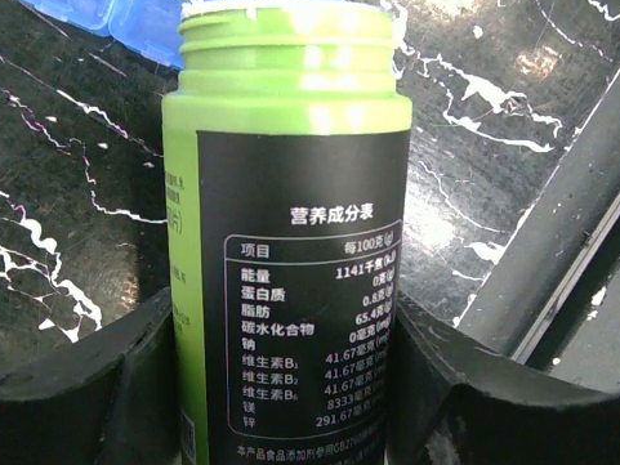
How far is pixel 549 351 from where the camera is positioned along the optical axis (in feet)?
0.658

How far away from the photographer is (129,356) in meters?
0.084

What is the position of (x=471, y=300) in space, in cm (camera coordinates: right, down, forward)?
(5.9, 2.5, 18.6)

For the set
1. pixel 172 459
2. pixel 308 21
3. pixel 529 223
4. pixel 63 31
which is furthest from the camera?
pixel 529 223

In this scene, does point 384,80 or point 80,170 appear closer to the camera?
point 384,80

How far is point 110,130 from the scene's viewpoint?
0.154 metres

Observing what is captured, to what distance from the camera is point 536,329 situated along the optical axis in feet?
0.677

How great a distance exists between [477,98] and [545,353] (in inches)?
4.08

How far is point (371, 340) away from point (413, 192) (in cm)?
8.9

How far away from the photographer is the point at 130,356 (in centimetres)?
8.5

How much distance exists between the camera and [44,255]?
156 mm

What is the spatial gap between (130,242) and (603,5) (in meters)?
0.182

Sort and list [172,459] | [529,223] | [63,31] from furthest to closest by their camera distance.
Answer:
[529,223] → [63,31] → [172,459]

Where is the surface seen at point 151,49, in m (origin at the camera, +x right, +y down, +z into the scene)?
(-0.043, -0.049, 0.133)

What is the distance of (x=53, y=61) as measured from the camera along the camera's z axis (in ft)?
0.482

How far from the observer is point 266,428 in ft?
0.308

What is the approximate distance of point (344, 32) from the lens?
82mm

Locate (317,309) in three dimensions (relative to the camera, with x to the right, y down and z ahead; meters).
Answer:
(0.001, 0.013, 0.088)

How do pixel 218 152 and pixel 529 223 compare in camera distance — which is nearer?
pixel 218 152

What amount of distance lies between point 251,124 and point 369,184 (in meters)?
0.023

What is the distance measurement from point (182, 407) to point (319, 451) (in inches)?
1.22

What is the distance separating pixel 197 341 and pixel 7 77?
0.109 meters

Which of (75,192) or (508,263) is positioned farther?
(508,263)
